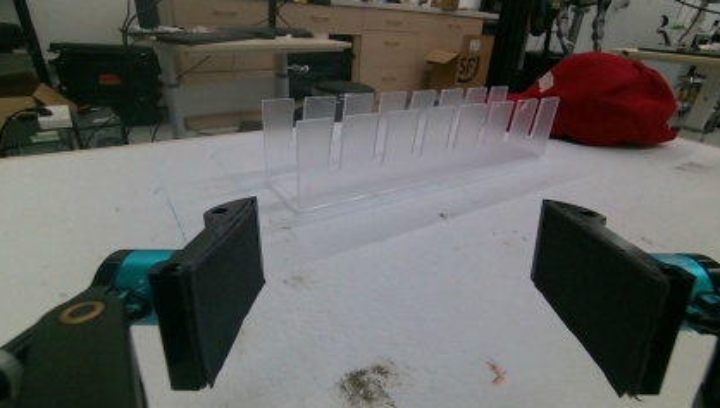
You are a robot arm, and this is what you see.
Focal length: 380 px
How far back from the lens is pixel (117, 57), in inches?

87.3 in or so.

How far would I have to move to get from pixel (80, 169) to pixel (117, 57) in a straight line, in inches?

It's about 94.6 in.

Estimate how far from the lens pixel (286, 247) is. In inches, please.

About 9.2 in.

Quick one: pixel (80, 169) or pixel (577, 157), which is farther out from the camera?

I'd go with pixel (577, 157).

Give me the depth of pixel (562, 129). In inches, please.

Close to 19.1 in.

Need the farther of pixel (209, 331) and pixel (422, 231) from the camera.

That would be pixel (422, 231).

